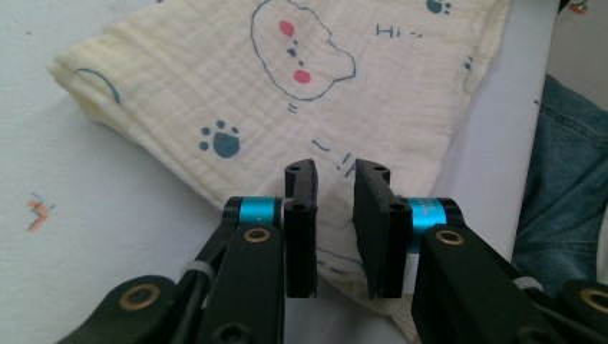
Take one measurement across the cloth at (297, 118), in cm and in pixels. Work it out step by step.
True size ≈ 13.5 cm
Endpoints: (67, 49), (440, 161)
Size in the image = sqrt((440 - 67)^2 + (161 - 49)^2) = 389 px
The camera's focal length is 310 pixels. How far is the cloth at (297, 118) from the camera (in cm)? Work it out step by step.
Distance = focal length * true size / size in the image = 310 * 13.5 / 389 = 10.8 cm
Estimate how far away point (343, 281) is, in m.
0.100
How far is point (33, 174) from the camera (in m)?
0.107
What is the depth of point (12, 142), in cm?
11.2
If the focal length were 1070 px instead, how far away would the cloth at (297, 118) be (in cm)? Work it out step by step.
Distance = focal length * true size / size in the image = 1070 * 13.5 / 389 = 37.1 cm
